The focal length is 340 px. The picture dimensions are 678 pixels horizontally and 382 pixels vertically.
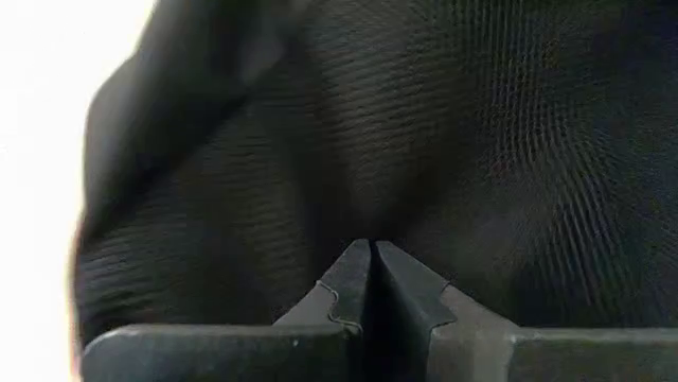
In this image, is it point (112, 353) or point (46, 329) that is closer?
point (112, 353)

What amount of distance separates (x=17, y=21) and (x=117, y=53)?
77mm

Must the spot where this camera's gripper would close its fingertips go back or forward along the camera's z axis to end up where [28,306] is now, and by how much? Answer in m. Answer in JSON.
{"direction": "forward", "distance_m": 0.100}

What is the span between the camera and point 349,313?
0.060m

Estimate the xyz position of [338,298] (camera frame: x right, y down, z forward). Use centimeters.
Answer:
(-0.1, 2.0, 6.6)

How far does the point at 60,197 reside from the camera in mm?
212

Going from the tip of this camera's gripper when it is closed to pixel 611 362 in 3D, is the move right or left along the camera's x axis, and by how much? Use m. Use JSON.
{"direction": "right", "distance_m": 0.018}

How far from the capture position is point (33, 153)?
21.7cm

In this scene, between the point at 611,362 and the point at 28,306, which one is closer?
the point at 611,362

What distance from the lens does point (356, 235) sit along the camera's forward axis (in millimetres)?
132

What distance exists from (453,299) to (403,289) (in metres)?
0.011

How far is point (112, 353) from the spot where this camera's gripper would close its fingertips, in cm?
8.2

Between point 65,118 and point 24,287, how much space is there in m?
0.108

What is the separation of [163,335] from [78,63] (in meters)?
0.259

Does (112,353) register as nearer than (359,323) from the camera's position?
Yes

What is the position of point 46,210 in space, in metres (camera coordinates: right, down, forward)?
(-0.185, 0.011, 0.213)

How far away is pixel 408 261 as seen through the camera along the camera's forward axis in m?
0.087

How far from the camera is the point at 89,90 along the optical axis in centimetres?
21.6

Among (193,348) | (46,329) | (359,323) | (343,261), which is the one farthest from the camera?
(46,329)

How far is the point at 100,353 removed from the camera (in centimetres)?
3.5

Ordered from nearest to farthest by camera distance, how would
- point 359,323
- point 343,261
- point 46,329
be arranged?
point 359,323, point 343,261, point 46,329

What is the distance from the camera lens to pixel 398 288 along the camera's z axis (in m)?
0.075

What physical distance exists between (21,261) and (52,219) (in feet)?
0.106

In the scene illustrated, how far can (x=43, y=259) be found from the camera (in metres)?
0.210

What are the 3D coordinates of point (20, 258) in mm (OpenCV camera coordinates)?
(-200, 40, 212)

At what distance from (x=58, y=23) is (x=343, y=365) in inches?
11.60

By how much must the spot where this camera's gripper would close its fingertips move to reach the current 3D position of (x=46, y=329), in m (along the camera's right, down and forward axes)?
(-0.188, 0.062, 0.095)
